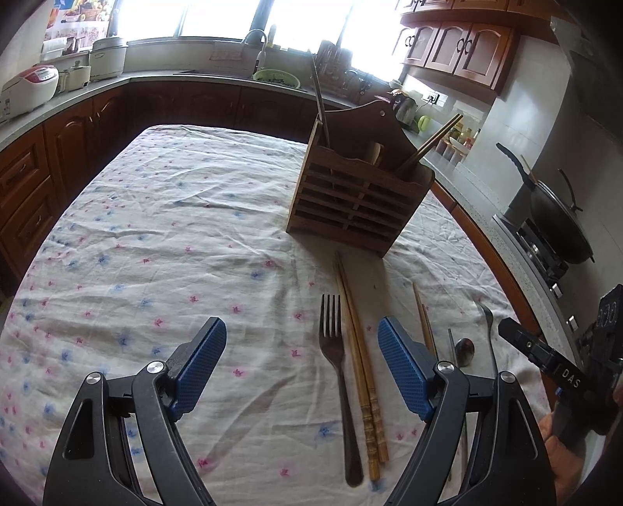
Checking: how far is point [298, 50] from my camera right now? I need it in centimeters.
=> About 130.0 cm
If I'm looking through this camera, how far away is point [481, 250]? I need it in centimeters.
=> About 49.5 cm
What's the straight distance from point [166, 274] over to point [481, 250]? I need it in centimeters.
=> About 66.8 cm
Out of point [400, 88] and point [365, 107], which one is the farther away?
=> Point [400, 88]
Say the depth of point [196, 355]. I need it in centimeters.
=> About 8.1 cm
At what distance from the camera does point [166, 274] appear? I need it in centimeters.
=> About 20.2 cm
